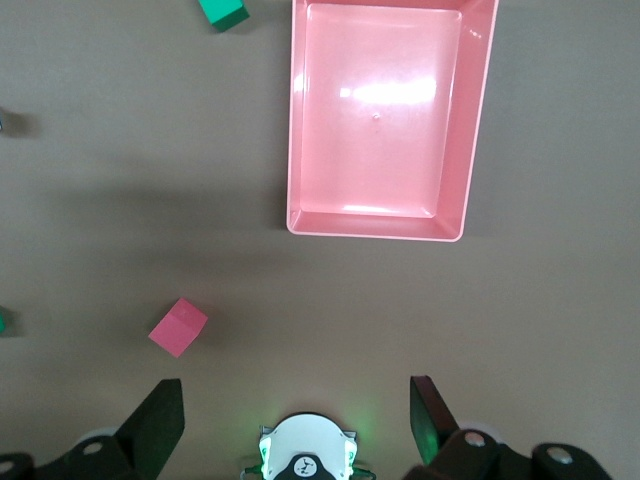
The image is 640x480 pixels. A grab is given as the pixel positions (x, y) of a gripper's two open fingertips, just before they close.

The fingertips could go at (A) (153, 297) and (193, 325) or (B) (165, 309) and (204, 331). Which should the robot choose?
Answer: B

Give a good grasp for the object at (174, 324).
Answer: [[160, 312], [198, 340]]

